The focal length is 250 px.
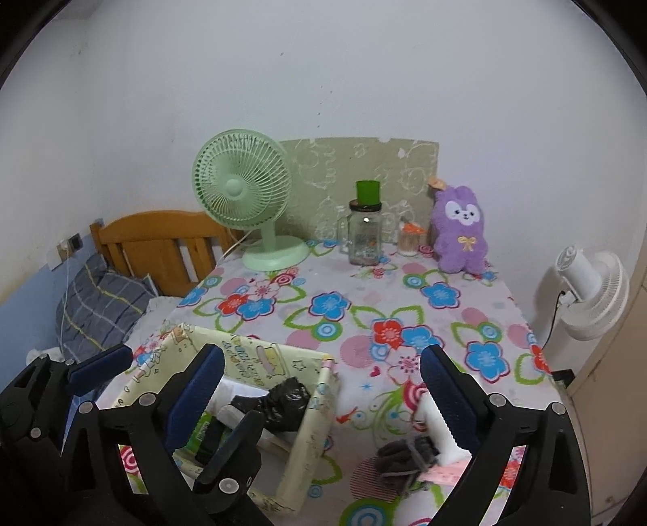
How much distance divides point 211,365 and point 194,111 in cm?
78.2

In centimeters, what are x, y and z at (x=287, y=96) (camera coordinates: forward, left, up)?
(51.0, 8.7, 46.2)

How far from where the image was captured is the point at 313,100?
1.665 ft

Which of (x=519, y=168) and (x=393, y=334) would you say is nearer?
(x=393, y=334)

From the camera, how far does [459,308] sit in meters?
0.406

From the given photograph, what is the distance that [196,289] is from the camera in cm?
51.9

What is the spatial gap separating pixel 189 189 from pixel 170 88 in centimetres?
37.6

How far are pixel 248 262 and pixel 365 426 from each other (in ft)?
1.520

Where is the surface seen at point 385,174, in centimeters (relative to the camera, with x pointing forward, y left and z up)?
(57.7, -16.2, 25.9)

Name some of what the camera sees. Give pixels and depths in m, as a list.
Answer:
- crumpled black bag (287, 401): 0.225 m
- green desk fan (251, 198): 0.445 m
- green lid (368, 193): 0.484 m
- pale yellow cartoon-print fabric box (243, 356): 0.258 m
- purple plush rabbit (461, 231): 0.485 m
- white folded pack (437, 425): 0.194 m

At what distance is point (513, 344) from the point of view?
1.022 ft

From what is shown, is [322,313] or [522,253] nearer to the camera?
[322,313]

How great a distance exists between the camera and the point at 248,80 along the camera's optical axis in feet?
1.622

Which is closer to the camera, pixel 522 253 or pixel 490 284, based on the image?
pixel 490 284

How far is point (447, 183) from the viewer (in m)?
0.548

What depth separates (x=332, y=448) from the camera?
22.6 cm

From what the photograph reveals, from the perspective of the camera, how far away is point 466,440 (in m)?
0.061

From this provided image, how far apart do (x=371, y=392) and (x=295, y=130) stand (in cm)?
60.3
